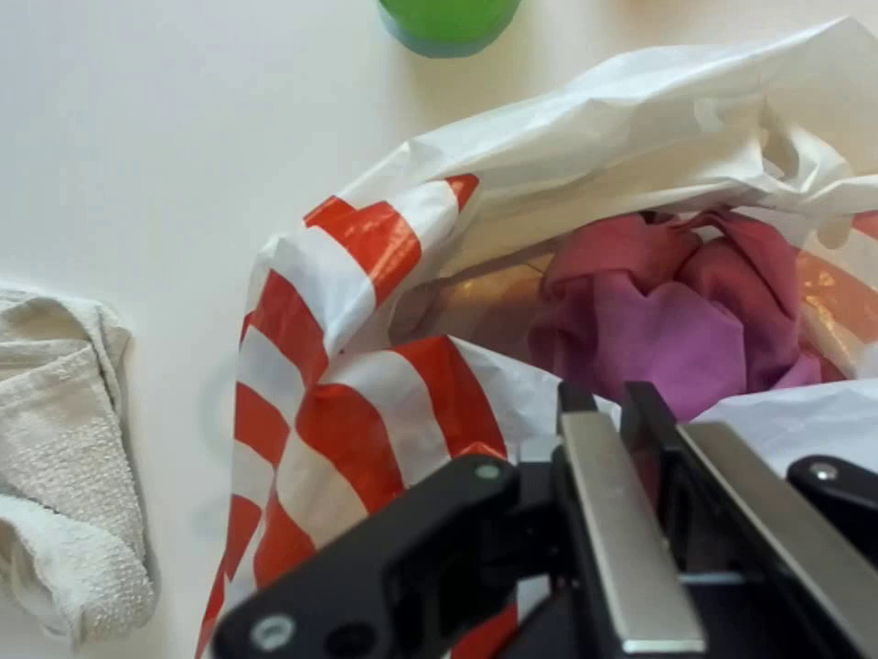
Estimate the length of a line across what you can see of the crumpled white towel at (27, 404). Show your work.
Real span ≈ 18.1 cm
Edge pixels: (27, 291), (27, 614)
Span in the image = 614 − 291 = 323 px
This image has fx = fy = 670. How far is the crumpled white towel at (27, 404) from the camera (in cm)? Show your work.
Depth = focal length × real span ÷ span in the image = 670 × 18.1 ÷ 323 = 37.5 cm
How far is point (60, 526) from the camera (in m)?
0.36
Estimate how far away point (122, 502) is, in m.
0.39
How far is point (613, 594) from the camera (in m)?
0.08
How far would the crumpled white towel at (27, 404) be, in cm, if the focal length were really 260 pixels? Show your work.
Depth = focal length × real span ÷ span in the image = 260 × 18.1 ÷ 323 = 14.6 cm
